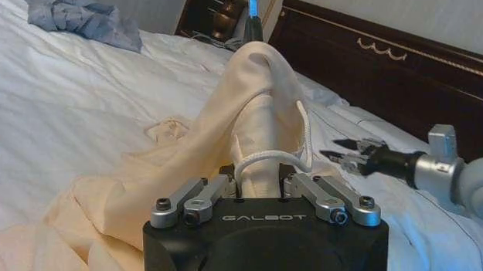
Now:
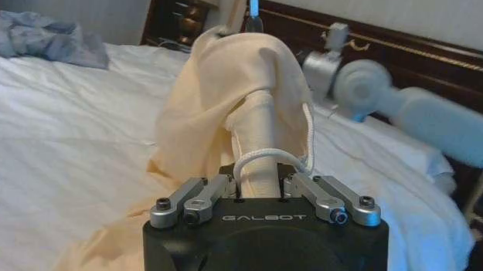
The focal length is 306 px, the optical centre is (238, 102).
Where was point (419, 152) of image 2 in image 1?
hidden
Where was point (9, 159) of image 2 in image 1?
[37, 120]
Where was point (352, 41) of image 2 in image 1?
[388, 50]
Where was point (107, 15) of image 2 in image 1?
[146, 5]
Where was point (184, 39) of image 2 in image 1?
[216, 34]
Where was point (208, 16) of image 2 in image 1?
[242, 14]
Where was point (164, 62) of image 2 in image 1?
[195, 52]
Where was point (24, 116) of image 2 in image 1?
[55, 84]
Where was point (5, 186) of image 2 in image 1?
[29, 144]
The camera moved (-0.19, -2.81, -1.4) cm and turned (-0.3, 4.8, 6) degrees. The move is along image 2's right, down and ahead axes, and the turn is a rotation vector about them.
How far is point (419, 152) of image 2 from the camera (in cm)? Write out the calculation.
In image 1: hidden, so can't triangulate
Depth by eye ≈ 132.3 cm
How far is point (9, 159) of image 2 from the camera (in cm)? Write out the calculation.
In image 1: (37, 120)
Lens distortion: small
Without the rotation = (37, 120) rotated by (0.3, -4.8, -6) degrees = (1, 143)
Shift in y = 143 - 159 = -16 px
Pixels from centre = 143 - 102 = 41 px
Depth = (focal length · move down - pixels from centre · move ahead) / shift = (306 · (-2.81) - 41 · (-1.4)) / (-16) = (-859.86 - (-57.4)) / (-16) = -802.46 / (-16) = 50.2 cm
